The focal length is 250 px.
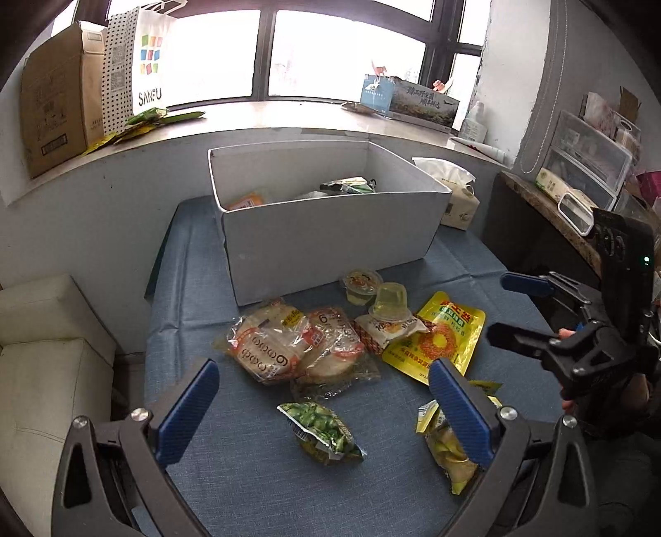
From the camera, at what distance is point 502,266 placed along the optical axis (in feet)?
1.335

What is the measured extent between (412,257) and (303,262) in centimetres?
17.9

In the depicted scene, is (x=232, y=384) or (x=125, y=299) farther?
(x=125, y=299)

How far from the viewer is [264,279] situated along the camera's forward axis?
0.851ft

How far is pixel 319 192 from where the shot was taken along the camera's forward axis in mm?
363

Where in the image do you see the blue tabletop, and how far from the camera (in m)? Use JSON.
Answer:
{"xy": [256, 488], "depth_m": 0.151}

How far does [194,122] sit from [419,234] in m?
0.517

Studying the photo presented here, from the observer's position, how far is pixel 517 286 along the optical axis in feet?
0.656

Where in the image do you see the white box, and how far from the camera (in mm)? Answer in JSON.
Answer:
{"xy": [331, 236], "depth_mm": 258}

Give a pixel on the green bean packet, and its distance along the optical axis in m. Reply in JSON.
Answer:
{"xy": [322, 430], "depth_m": 0.165}

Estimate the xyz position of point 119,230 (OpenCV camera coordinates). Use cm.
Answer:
(-44.4, -12.0, 40.1)

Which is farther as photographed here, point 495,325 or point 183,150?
point 183,150

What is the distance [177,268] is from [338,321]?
0.225 m

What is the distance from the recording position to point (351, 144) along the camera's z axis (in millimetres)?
402

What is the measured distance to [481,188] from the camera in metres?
0.627

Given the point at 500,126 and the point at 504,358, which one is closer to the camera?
the point at 504,358

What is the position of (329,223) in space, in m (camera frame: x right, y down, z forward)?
(0.003, -0.061, 0.244)

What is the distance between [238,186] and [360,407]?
35.4 cm

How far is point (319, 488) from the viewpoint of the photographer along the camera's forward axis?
15.7 cm

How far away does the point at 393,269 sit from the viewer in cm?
35.0
